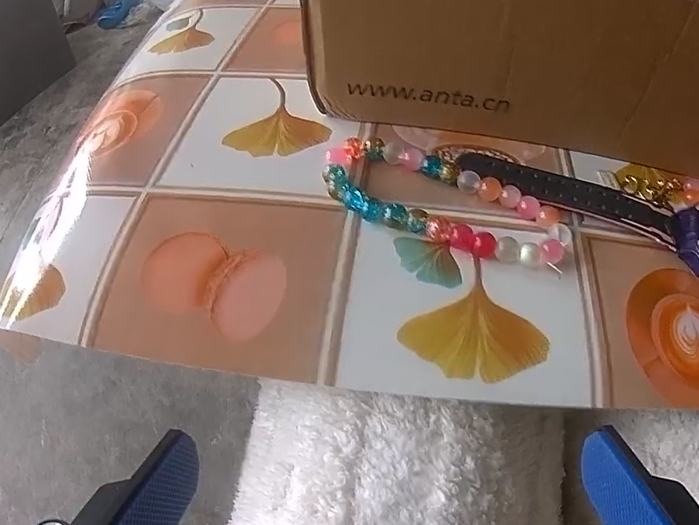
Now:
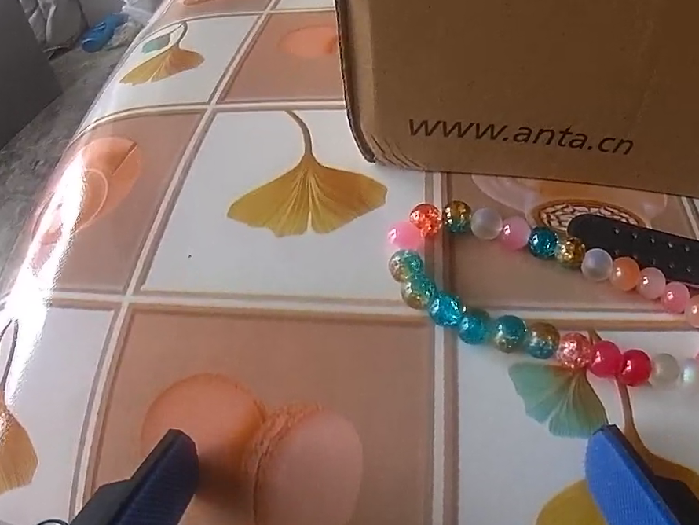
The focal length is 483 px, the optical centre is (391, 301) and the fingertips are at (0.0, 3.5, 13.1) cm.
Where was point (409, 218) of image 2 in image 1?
[340, 146]
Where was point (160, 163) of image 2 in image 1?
[176, 109]
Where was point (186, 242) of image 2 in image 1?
[190, 157]
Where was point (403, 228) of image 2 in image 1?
[335, 151]
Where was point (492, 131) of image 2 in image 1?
[404, 92]
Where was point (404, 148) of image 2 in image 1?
[345, 104]
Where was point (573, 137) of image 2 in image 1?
[463, 98]
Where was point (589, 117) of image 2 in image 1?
[472, 83]
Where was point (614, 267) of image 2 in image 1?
[481, 183]
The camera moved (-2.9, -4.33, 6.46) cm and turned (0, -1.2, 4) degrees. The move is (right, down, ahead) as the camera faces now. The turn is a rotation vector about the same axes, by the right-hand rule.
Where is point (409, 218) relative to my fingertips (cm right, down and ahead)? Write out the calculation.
Match in image 1: (340, 146)
Lens distortion: small
With the camera's turn undone = (340, 146) rotated by (0, 1.2, -4) degrees = (340, 150)
Disparity in x = 340 - 409 = -69 px
Pixels from centre = 340 - 391 = -51 px
Depth = (focal length * move right - pixels from centre * move ahead) / disparity = (483 * (-2.9) - (-51) * 6.46) / (-69) = (-1400.7 - (-329.46)) / (-69) = -1071.24 / (-69) = 15.5 cm
Right of the camera = (x - centre x) * depth / focal length = (409 - 391) * 15.5 / 483 = 0.6 cm
Down from the camera = (y - centre y) * depth / focal length = (218 - 301) * 15.5 / 483 = -2.7 cm
From the fingertips = (right, down, depth) - fingertips = (0.6, -2.7, 15.5) - (0.0, 3.5, 13.1) = (0.6, -6.2, 2.4) cm
Between the fingers? no
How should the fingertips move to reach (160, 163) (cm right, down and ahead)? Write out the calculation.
Match in image 1: (176, 109)
Lens distortion: too large to triangulate
Depth: about 17.2 cm
Right of the camera: about -9.3 cm
Down from the camera: about -5.5 cm
From the fingertips = (right, down, depth) - fingertips = (-9.3, -5.5, 17.2) - (0.0, 3.5, 13.1) = (-9.3, -9.0, 4.1) cm
Between the fingers? no
